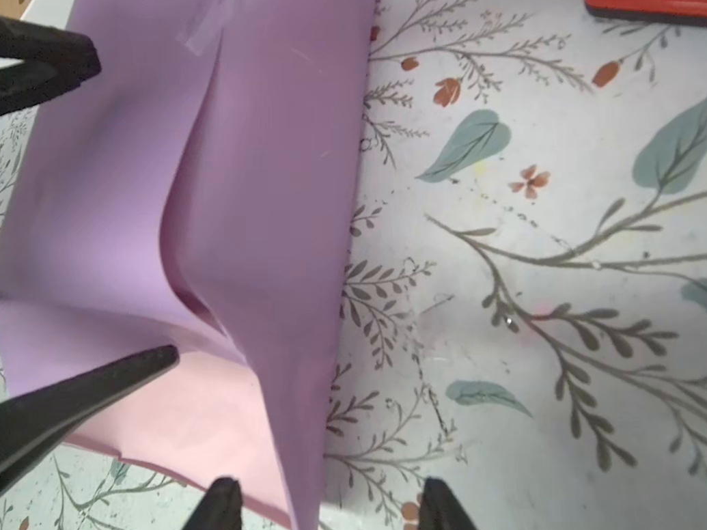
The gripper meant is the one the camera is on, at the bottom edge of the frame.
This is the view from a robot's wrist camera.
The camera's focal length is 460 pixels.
Question: Tool tip moves 2.3 centimetres along its heading. Still short of the lilac paper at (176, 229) afterwards?
Answer: yes

Question: Horizontal alignment with the lilac paper requires moving which way, left or right?
Answer: left

Question: How far up or down in the gripper frame must the TCP shift to be aligned with the lilac paper?
Answer: up by 3 centimetres

